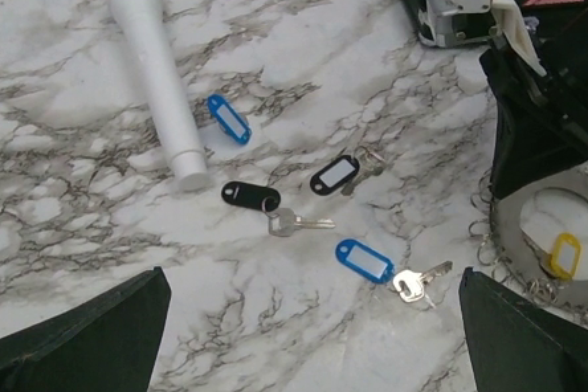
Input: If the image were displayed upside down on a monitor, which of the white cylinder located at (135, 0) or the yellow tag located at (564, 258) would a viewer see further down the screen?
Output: the white cylinder
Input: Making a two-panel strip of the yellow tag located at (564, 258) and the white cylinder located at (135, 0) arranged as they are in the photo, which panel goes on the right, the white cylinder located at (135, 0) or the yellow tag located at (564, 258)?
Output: the yellow tag
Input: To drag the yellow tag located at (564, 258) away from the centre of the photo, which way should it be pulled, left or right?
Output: right
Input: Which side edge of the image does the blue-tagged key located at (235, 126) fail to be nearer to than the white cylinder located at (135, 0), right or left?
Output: left
